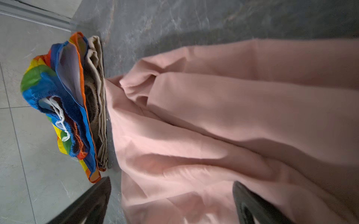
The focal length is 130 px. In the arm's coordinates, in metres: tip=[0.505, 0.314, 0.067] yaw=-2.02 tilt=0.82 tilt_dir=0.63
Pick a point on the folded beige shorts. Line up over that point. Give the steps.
Folded beige shorts: at (99, 108)
Going straight down, the gripper lands at: (183, 174)
Gap right in the picture ≈ -0.268 m
Gap up in the picture ≈ 0.034 m
Picture right, in the arm's axes = (cos(yaw), sin(yaw)) = (cos(-2.02), sin(-2.02)) = (-0.434, -0.901)
Picture up, in the arm's axes = (-sin(yaw), cos(yaw)) = (0.901, -0.434)
Move = gap right × picture right + gap up × picture up = -0.268 × (-0.434, -0.901) + 0.034 × (0.901, -0.434) = (0.147, 0.227) m
Target = tip + move = (0.505, 0.314) + (0.147, 0.227) = (0.652, 0.541) m
Distance to move = √(0.147² + 0.227²) = 0.270 m
Already lined up (within 0.02 m)? 0.270 ≥ 0.02, so no
